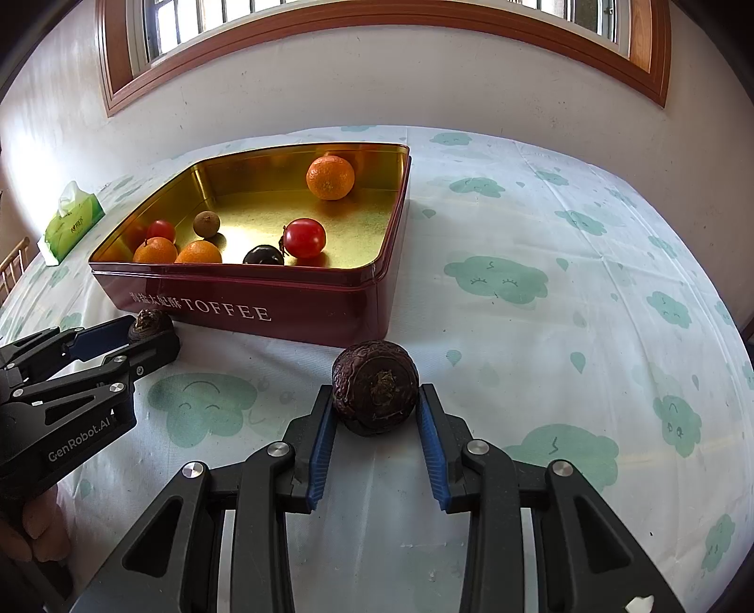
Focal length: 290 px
[request] Choose true or false: the dark wrinkled fruit located at [375, 377] is to the right of the small brown round fruit located at [205, 222].
a: true
b: false
[reply] a
[request] If this photo were rotated a full 360 degrees, would the dark wrinkled fruit located at [375, 377] end up to the right or left of the small brown round fruit located at [205, 222]?
a: right
b: left
[reply] a
